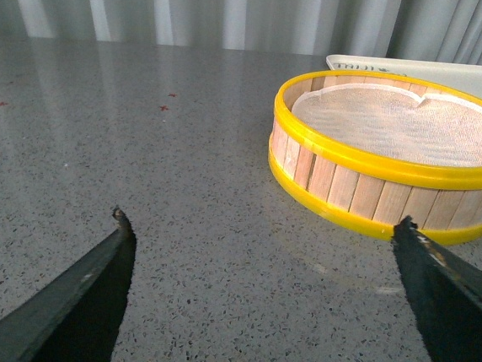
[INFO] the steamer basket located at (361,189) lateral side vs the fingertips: right
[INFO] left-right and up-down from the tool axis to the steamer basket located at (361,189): 8.7 cm right, 6.9 cm down
